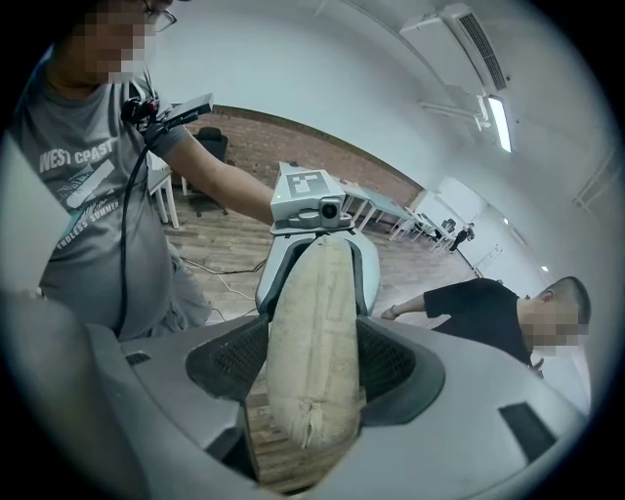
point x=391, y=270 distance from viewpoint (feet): 9.2
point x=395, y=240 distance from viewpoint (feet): 12.9
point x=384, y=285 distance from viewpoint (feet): 7.9
